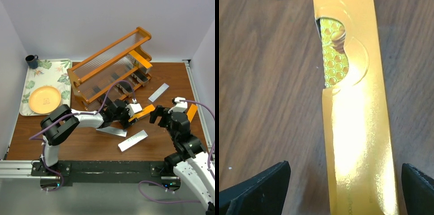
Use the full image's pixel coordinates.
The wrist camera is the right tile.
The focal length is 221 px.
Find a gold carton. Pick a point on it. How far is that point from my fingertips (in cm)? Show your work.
Where the fingertips would meet: at (345, 169), depth ≈ 14.8 cm
Gold carton: at (353, 137), depth ≈ 12.8 cm
Ahead = object depth - fingertip depth = 12.8 - 14.8 = -2.0 cm
Right of the fingertips ≈ 0.6 cm
Down from the fingertips ≈ -2.2 cm
Straight-line distance = √(ahead² + right² + down²) = √((-2.0)² + 0.6² + (-2.2)²) = 3.0 cm
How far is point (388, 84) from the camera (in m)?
0.18
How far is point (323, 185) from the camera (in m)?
0.17
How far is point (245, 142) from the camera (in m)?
0.18
